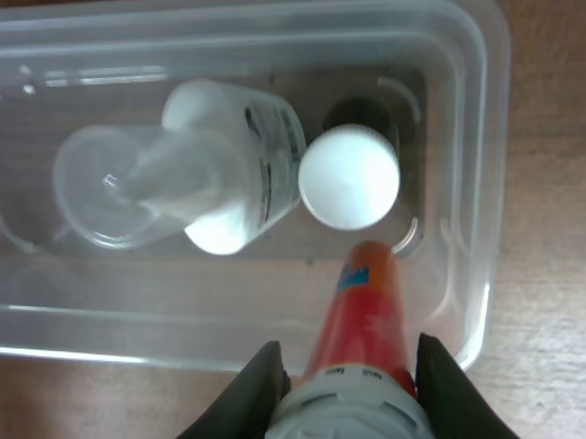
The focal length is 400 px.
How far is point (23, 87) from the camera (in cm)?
24.6
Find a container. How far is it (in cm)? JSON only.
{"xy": [59, 68], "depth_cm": 24.0}
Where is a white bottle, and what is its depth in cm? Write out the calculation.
Position in the image: (248, 116)
Edges: (222, 84), (256, 236)
Apparent size = sqrt((256 - 222)^2 + (236 - 84)^2) = 156 px
True size ≈ 5.6 cm
Distance from the camera = focal length * true size / apparent size = 400 * 5.6 / 156 = 14.4 cm
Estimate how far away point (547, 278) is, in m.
0.231
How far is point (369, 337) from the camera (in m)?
0.091
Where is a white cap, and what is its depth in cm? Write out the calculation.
Position in the image: (349, 171)
Edges: (332, 128), (365, 225)
Apparent size = sqrt((365 - 332)^2 + (225 - 128)^2) = 102 px
True size ≈ 3.0 cm
Distance from the camera = focal length * true size / apparent size = 400 * 3.0 / 102 = 11.8 cm
